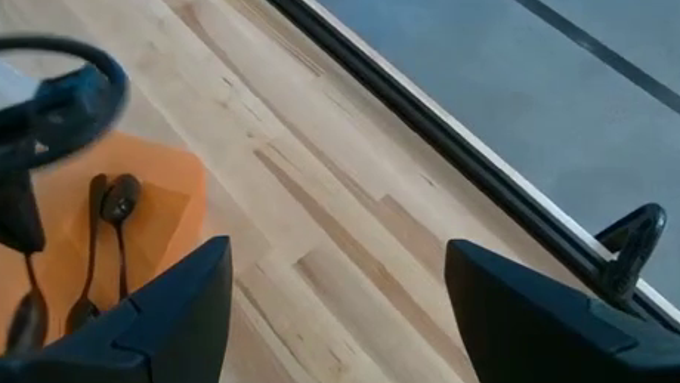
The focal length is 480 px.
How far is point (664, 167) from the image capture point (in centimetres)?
157.0

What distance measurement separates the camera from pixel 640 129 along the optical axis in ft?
5.352

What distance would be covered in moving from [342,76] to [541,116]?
4.248ft

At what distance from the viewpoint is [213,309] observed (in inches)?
3.32

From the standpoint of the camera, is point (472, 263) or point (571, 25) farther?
point (571, 25)

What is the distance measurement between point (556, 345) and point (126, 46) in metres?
0.543

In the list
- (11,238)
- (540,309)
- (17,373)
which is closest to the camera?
(17,373)

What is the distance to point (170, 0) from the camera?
543 millimetres

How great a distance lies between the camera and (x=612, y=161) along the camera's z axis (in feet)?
5.130

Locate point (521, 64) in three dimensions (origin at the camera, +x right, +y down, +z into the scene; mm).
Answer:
(633, -449, 1716)

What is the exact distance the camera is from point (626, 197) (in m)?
1.509

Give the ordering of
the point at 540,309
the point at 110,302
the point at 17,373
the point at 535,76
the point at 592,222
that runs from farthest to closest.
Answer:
the point at 535,76
the point at 592,222
the point at 110,302
the point at 540,309
the point at 17,373

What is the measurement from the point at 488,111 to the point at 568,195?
14.14 inches

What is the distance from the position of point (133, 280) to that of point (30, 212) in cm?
13.0

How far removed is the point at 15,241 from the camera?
0.944ft

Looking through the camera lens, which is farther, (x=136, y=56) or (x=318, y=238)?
(x=136, y=56)

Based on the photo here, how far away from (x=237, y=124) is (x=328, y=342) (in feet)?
0.746

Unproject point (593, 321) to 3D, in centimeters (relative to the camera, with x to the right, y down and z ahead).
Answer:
(3.6, 1.9, 7.2)

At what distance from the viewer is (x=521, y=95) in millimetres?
1653

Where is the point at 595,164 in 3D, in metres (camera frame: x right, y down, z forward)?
(0.794, -0.085, 1.552)

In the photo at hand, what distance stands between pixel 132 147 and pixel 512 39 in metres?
1.675

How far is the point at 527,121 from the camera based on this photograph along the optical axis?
1.604 metres

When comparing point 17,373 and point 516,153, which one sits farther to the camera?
point 516,153
